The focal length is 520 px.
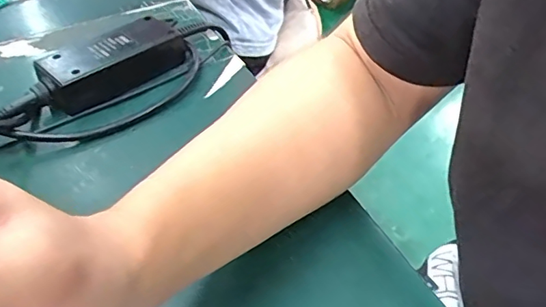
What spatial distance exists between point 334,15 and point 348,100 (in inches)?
70.67

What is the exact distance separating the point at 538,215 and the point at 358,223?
9.8 cm

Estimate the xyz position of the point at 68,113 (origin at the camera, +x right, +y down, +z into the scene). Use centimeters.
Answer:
(-16.3, -3.2, 41.3)

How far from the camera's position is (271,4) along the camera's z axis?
90.2 cm

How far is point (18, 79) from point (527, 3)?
1.340 ft

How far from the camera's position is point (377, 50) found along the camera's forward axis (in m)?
0.319

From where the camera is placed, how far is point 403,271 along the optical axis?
29.9 cm

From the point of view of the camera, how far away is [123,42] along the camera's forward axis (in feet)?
1.431

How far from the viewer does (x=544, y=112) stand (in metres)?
0.262

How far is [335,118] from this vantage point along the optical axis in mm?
306

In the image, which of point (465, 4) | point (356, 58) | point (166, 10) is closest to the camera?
point (465, 4)

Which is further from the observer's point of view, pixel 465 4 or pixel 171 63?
pixel 171 63

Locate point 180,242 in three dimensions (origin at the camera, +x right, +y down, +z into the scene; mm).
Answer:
(-39, 37, 216)

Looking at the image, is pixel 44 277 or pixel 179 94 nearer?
pixel 44 277

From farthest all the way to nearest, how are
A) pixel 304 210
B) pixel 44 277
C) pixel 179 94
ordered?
pixel 179 94, pixel 304 210, pixel 44 277

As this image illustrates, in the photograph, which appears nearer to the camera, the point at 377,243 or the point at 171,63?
the point at 377,243

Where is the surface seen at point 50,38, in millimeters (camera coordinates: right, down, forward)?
(-217, -112, 506)

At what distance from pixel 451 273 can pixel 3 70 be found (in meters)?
0.438

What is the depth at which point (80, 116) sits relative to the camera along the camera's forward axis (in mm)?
407

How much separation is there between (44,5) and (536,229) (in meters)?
0.534

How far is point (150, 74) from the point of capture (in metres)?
0.445

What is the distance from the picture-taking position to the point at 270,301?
28.6 centimetres

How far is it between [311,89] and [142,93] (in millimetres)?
182
